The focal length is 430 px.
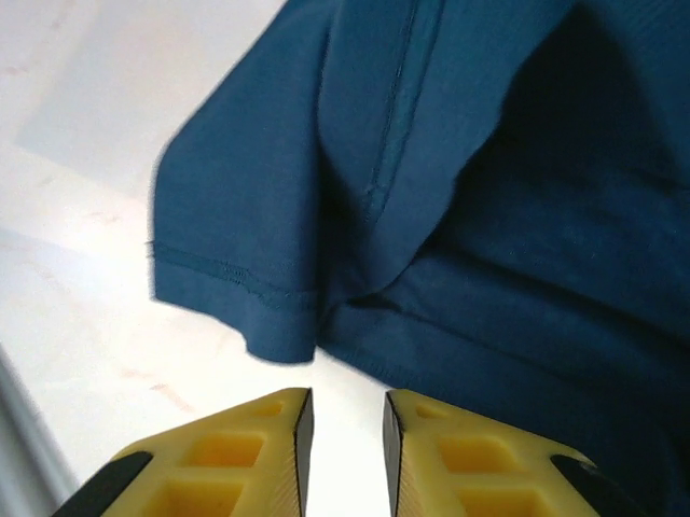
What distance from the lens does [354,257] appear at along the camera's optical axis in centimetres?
15.2

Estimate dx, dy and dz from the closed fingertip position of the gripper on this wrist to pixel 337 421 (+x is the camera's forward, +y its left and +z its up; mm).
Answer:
(61, 3, -26)

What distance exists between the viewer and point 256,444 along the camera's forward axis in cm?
7.1

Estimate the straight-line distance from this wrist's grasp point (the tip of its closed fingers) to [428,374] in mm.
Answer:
55

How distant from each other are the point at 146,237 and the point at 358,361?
143mm

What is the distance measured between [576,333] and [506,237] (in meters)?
0.04

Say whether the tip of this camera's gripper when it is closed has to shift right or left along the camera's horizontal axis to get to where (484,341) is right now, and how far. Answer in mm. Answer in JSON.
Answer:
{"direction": "right", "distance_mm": 44}

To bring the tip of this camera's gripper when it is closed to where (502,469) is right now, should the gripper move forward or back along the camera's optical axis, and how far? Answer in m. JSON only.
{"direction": "back", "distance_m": 0.028}

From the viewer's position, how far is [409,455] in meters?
0.07

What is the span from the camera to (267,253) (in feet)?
0.48

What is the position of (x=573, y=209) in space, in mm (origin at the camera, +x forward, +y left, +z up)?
(129, -70, 15)

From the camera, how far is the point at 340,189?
142 millimetres

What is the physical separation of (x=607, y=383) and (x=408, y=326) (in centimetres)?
6.0

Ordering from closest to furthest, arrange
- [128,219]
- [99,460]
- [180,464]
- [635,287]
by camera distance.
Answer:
[180,464] → [635,287] → [99,460] → [128,219]

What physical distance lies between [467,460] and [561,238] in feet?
0.27

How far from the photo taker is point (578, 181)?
0.13 metres

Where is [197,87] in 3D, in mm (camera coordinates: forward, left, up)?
(246, 85, 100)

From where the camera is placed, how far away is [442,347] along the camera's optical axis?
5.55 inches

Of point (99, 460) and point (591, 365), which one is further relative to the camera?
point (99, 460)

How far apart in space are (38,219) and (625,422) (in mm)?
332

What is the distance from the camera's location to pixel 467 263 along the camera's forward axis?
14.0 cm

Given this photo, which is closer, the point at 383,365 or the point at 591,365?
the point at 591,365

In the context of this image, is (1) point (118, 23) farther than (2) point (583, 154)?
Yes

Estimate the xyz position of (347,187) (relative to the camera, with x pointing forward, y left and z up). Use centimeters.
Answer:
(14.0, -0.2, 2.3)

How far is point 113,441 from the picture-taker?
198mm

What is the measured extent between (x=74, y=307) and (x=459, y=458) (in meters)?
0.24

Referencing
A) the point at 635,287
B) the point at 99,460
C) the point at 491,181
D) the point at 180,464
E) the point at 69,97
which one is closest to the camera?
the point at 180,464
